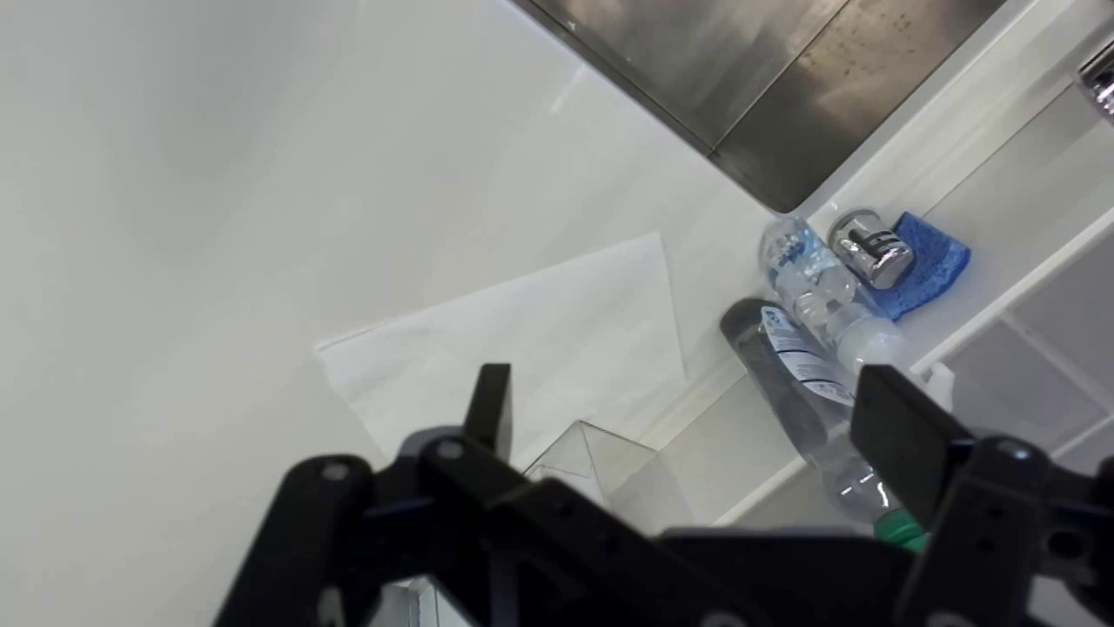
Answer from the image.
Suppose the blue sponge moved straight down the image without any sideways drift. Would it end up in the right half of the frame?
Yes
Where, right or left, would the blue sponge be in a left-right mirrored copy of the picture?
Left
